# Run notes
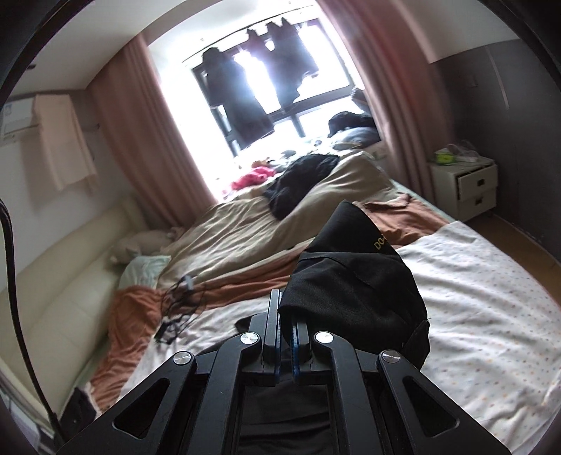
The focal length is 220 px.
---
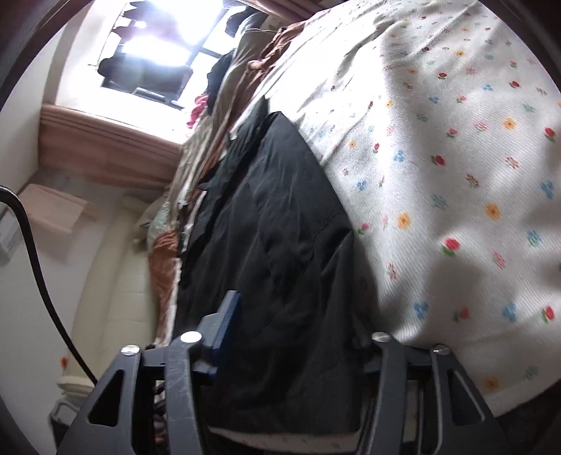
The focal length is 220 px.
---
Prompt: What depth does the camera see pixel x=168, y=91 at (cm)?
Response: 140.6 centimeters

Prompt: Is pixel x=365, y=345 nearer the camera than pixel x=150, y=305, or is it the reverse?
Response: pixel x=365, y=345

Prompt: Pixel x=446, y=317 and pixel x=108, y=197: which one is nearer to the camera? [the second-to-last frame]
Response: pixel x=446, y=317

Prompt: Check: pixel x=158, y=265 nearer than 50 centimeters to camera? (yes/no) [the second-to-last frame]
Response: no

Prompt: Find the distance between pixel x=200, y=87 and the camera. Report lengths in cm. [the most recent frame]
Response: 171.1 centimeters

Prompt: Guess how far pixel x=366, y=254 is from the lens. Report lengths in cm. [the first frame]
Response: 13.4 centimeters

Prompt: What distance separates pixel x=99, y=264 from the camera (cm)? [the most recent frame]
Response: 120.2 centimeters

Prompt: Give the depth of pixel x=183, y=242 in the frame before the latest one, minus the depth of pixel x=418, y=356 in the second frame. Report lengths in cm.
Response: 119.2 centimeters

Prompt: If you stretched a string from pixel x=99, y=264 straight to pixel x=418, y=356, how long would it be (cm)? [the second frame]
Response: 184.8 centimeters

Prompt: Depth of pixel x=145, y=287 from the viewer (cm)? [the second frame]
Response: 129.4 centimeters

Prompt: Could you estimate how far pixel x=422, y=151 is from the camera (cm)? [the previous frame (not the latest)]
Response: 108.2 centimeters

